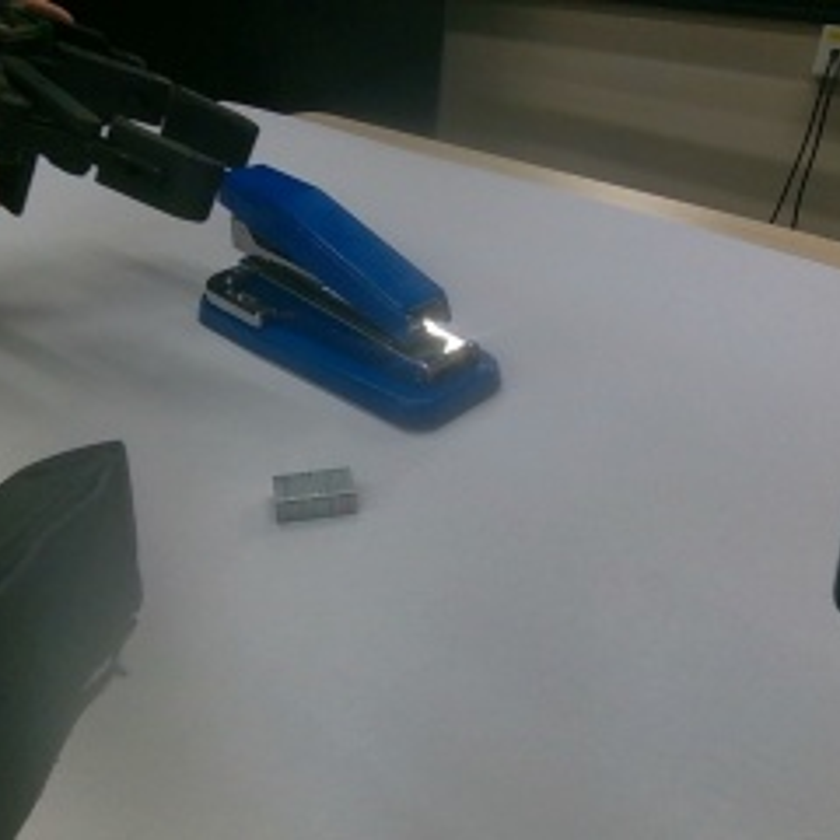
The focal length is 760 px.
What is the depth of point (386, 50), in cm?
127.2
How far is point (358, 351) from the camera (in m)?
0.28
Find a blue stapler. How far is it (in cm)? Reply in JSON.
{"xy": [323, 302], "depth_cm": 29.2}
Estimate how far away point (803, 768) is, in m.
0.16
